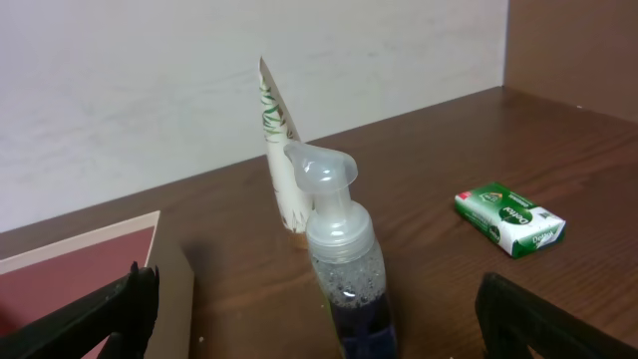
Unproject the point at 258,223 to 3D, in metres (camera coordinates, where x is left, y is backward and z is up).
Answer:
(0.077, -0.434, -0.061)

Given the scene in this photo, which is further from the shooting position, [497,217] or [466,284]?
[497,217]

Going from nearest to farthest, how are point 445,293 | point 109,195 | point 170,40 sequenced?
point 445,293, point 170,40, point 109,195

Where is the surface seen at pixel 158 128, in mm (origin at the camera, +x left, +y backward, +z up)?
(275, -560, 87)

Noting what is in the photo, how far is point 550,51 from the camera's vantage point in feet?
1.845

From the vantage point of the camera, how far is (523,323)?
74 mm

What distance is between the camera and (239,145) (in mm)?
611

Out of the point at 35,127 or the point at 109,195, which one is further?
the point at 109,195

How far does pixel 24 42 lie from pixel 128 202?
10.90 inches

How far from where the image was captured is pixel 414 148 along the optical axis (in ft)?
1.726

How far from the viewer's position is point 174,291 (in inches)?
11.77

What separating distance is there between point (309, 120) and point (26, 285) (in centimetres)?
46.6

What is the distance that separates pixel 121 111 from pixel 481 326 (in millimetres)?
596

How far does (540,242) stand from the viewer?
293 millimetres

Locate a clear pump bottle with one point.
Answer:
[344, 269]

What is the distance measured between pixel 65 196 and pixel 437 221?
2.037 feet

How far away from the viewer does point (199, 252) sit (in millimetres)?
407

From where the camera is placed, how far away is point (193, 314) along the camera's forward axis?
1.055 ft
